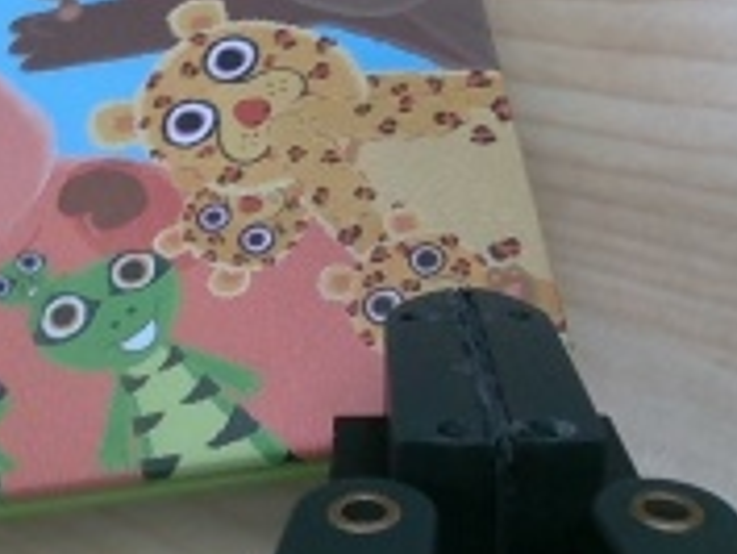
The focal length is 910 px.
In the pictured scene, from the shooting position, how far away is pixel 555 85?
163 millimetres

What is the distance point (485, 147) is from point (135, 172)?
0.049m

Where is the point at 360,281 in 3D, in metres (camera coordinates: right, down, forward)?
(-0.001, 0.001, 0.115)

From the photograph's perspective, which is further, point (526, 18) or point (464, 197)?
point (526, 18)

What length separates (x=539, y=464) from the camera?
0.237 ft

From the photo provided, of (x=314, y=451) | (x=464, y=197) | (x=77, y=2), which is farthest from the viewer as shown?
(x=77, y=2)

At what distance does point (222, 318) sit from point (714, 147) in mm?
91

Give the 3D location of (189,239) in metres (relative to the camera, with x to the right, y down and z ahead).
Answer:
(-0.024, -0.005, 0.120)

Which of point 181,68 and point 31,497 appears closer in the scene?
point 31,497

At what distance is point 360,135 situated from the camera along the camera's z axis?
13.2cm

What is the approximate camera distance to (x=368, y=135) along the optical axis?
0.434 ft

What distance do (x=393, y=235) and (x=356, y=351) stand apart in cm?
2.0

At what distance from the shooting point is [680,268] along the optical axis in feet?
0.465

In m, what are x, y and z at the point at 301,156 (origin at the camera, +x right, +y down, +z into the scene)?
(-0.009, -0.017, 0.129)

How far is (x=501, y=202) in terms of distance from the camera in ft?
0.405

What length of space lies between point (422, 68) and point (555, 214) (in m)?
0.032

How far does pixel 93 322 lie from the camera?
4.39 inches

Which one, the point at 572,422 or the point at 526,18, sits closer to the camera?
the point at 572,422

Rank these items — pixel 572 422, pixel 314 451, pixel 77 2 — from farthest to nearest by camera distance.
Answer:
pixel 77 2
pixel 314 451
pixel 572 422

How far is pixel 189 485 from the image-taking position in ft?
0.365

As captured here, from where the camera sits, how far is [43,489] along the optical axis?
0.111m
